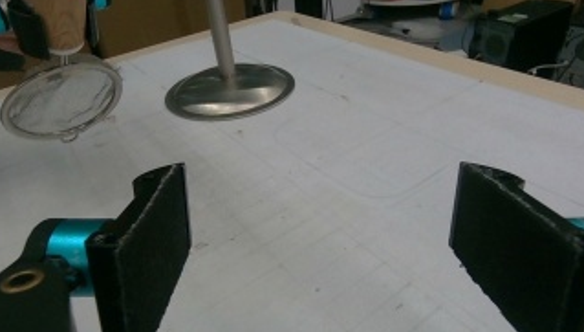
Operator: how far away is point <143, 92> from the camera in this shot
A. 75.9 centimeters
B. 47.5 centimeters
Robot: B. 47.5 centimeters
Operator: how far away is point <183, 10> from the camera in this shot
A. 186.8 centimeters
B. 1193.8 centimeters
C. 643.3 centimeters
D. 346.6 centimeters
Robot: A. 186.8 centimeters
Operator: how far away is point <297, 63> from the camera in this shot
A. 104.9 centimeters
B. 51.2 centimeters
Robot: B. 51.2 centimeters
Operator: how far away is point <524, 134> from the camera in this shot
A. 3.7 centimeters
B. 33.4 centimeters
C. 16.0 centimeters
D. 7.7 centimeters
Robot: B. 33.4 centimeters
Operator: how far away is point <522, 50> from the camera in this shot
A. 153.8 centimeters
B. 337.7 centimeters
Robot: A. 153.8 centimeters
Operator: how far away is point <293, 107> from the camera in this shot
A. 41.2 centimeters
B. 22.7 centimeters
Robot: A. 41.2 centimeters
